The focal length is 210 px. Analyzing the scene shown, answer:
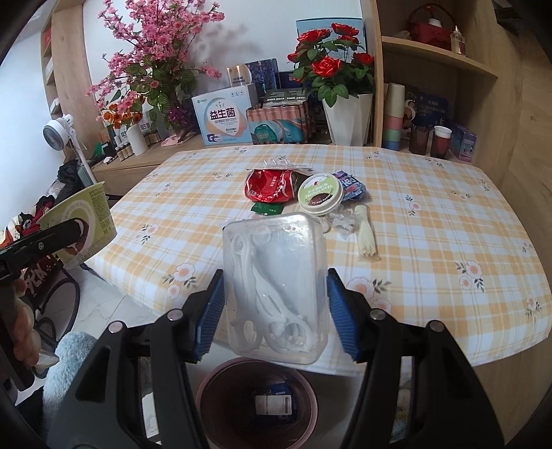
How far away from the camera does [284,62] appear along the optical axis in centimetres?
78.1

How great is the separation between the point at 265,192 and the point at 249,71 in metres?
0.646

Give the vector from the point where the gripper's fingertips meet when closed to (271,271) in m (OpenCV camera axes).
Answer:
(-0.004, -0.009, -0.016)

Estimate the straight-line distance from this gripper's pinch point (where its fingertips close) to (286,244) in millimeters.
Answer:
30

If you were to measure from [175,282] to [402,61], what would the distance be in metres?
1.057

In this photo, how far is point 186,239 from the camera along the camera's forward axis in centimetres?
37.7

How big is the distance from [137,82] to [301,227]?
3.953 ft

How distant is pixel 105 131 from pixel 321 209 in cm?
206.7

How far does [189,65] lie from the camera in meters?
0.874

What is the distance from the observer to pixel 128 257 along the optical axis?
0.359 metres

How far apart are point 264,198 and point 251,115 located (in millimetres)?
418

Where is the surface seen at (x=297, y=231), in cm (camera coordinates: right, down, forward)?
(1.1, 0.5, 11.2)

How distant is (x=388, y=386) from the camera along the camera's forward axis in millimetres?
40

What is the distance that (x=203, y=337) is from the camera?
71 mm

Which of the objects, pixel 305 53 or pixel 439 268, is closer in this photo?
pixel 439 268

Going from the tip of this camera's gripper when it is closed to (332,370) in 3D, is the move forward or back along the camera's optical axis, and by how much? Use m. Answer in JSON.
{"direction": "forward", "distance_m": 0.070}

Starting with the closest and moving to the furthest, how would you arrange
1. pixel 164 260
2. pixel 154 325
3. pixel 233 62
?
pixel 154 325, pixel 164 260, pixel 233 62

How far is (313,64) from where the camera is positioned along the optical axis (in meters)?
0.461

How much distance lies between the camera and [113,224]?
158 mm

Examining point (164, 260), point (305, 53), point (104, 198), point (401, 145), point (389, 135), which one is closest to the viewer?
point (104, 198)

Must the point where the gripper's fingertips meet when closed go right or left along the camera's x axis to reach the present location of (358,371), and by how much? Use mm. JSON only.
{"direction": "right", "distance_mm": 94}

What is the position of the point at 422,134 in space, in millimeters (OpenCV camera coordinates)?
(491, -291, 546)

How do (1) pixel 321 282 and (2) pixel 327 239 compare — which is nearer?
(1) pixel 321 282

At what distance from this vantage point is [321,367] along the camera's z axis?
204 mm

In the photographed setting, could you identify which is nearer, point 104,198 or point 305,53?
point 104,198

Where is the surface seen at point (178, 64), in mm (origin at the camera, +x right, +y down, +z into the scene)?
(-502, -802, 778)

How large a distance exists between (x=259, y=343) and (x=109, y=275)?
431mm
